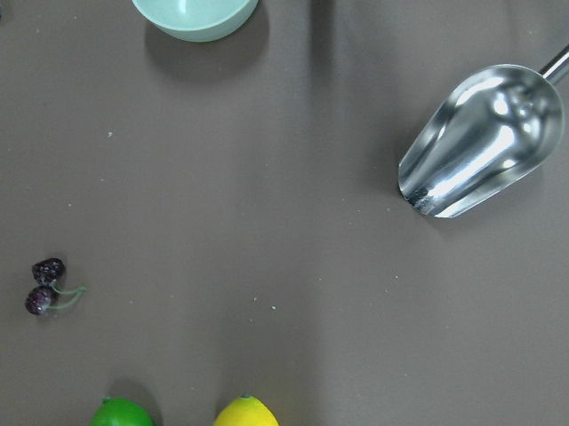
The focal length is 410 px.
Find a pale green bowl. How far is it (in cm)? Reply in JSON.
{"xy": [188, 19], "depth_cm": 43.7}
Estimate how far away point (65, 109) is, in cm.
44.3
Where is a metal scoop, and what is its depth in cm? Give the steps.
Pixel: (496, 128)
Edges: (462, 82), (520, 178)
Size in the image = √((520 − 462)² + (178 − 82)²) = 112 px
Real size ≈ 9.7 cm
Depth = focal length × real size / size in the image = 410 × 9.7 / 112 = 35.5 cm
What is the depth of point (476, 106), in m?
0.365
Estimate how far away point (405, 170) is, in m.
0.378
